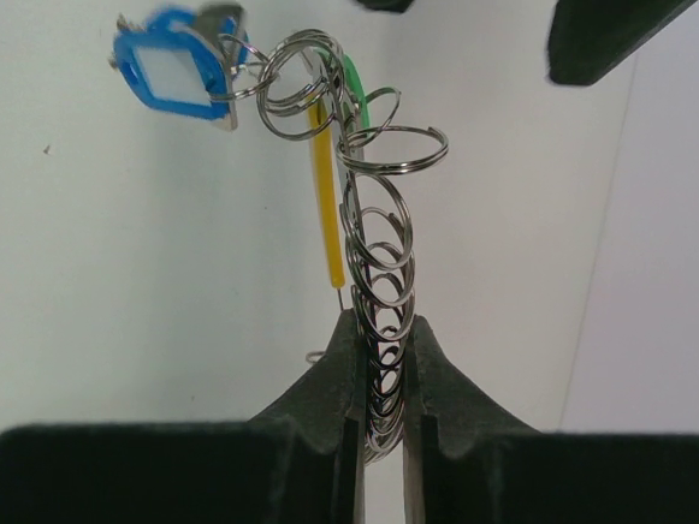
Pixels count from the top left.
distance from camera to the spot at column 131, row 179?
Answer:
about 10.1 inches
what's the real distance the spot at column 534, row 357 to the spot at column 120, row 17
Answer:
about 21.5 inches
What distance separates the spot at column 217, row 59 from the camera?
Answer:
about 4.9 inches
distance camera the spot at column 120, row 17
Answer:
about 8.8 inches
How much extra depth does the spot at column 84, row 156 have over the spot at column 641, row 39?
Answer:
about 5.1 inches
